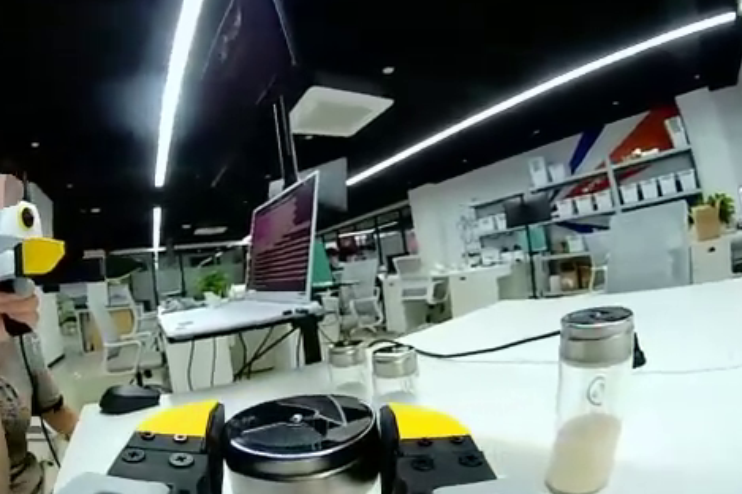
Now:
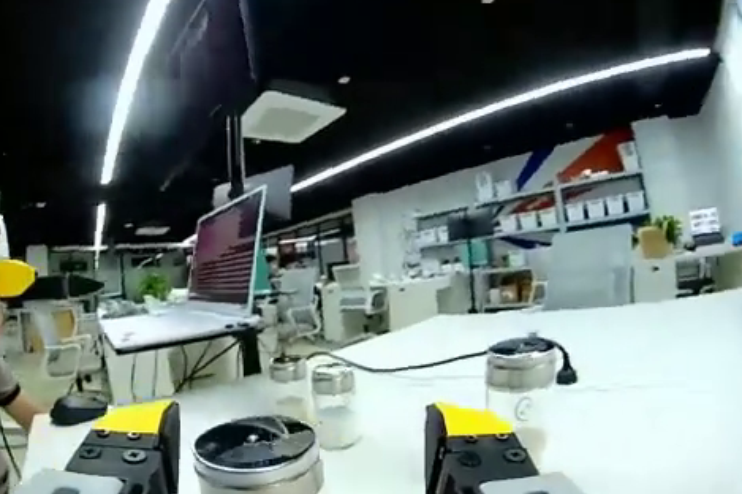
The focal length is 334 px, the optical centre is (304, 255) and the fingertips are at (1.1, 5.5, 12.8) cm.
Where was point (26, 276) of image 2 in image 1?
[56, 252]
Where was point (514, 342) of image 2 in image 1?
[589, 312]
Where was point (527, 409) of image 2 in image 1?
[601, 390]
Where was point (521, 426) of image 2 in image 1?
[591, 412]
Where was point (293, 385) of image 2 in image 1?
[353, 370]
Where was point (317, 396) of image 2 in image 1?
[377, 380]
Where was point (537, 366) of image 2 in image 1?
[614, 336]
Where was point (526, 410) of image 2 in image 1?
[599, 392]
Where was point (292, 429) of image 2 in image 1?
[351, 416]
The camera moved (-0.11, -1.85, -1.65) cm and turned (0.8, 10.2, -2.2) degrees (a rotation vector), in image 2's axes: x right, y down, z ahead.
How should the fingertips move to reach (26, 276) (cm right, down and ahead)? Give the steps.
Same point in image 1: (56, 252)
Lens distortion: too large to triangulate
Estimated depth ≈ 18.3 cm
Right of the camera ≈ -20.6 cm
Down from the camera ≈ 1.6 cm
From the fingertips = (right, down, depth) − fingertips = (-20.6, 1.6, 18.3) − (1.1, 5.5, 12.8) = (-21.7, -3.9, 5.5) cm
Between the fingers? no
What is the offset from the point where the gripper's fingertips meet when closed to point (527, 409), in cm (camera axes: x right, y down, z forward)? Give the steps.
Same point in image 1: (601, 390)
Lens distortion: too large to triangulate
Estimated depth ≈ 16.7 cm
Right of the camera ≈ 14.8 cm
Down from the camera ≈ 10.2 cm
From the fingertips = (right, down, depth) − fingertips = (14.8, 10.2, 16.7) − (1.1, 5.5, 12.8) = (13.7, 4.7, 3.9) cm
Between the fingers? no
